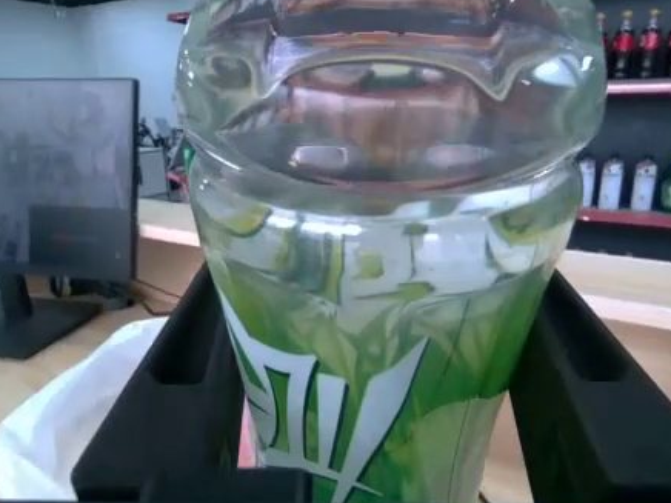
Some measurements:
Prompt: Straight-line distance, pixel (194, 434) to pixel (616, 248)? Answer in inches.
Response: Around 76.3 in.

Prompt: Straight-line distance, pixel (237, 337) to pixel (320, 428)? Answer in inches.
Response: Around 0.8 in.

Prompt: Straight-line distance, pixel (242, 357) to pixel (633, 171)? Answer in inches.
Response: Around 79.3 in.

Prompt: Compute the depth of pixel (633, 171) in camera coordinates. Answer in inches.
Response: It's 69.9 in away.

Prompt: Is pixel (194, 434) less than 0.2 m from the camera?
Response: Yes.

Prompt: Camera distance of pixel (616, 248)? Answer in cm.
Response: The camera is 174.1 cm from pixel (616, 248).

